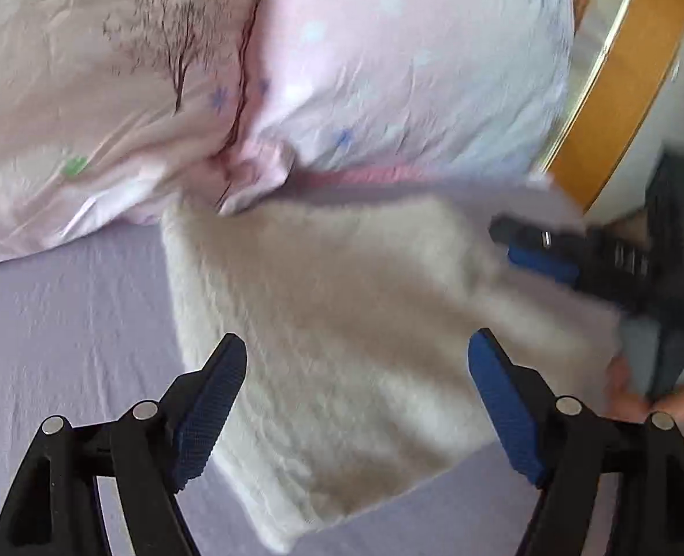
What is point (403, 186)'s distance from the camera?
0.39 meters

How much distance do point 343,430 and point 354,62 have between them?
27.1 cm

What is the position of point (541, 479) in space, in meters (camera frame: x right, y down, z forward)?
(0.042, 0.045, 0.059)

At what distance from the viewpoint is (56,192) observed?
0.637 feet

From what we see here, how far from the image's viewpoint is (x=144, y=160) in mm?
229

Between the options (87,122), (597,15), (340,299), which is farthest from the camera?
(597,15)

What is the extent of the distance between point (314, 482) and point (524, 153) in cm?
43.0

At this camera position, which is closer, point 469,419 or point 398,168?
point 469,419

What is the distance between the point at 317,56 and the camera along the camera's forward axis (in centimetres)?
24.0

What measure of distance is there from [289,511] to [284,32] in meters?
0.33

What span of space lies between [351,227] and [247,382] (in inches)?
7.25

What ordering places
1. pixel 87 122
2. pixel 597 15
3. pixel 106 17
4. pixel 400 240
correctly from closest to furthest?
pixel 106 17 → pixel 87 122 → pixel 400 240 → pixel 597 15

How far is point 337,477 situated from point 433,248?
0.23 meters

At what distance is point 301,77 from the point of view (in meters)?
0.25

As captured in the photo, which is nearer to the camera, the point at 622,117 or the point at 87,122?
the point at 87,122

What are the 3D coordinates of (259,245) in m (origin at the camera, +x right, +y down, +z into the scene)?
(-0.069, -0.027, 0.295)

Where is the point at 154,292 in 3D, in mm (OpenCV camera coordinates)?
(-138, 13, 237)

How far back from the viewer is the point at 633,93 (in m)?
1.01

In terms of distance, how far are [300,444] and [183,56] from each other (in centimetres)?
28.3

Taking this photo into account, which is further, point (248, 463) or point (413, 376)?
point (413, 376)

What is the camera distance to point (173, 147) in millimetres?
243

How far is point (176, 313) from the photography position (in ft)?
0.76

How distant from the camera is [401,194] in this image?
397mm
